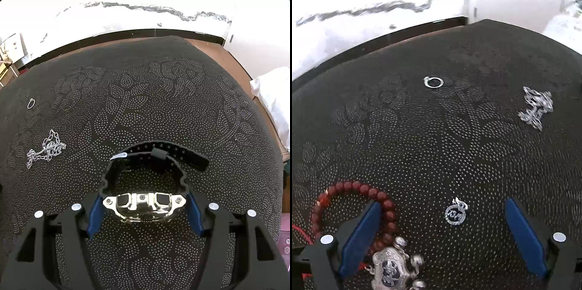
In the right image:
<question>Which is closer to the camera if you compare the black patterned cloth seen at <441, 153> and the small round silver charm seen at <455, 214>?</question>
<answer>the small round silver charm</answer>
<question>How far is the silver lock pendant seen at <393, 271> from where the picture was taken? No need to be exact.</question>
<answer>8 centimetres</answer>
